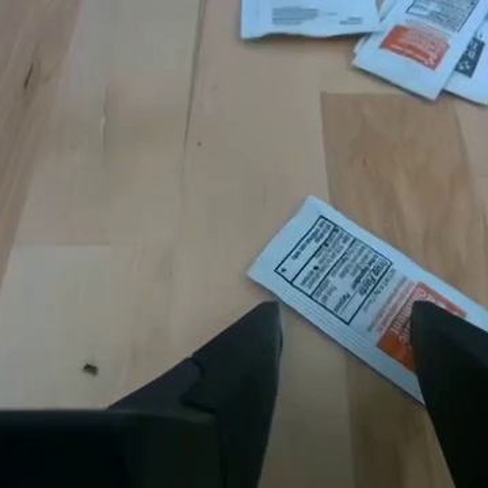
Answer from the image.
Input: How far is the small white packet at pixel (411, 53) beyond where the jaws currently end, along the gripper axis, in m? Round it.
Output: Looks like 0.08 meters.
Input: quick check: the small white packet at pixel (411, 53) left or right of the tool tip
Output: Right.
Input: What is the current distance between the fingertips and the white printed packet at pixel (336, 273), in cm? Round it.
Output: 2 centimeters, roughly.
